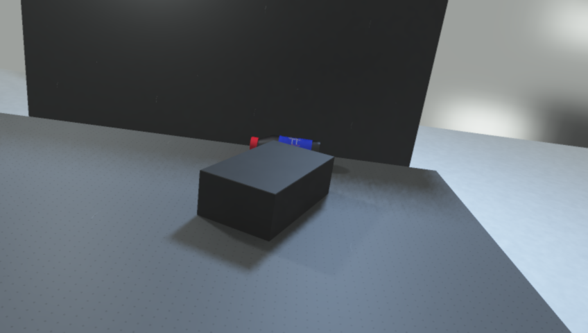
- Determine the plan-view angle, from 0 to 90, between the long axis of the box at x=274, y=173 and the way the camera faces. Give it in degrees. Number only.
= 23
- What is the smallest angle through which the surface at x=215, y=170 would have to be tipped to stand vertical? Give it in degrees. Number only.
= 89
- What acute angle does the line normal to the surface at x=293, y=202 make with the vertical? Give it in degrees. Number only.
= 90
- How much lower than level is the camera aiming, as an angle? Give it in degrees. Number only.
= 19
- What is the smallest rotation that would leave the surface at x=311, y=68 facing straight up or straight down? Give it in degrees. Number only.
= 90
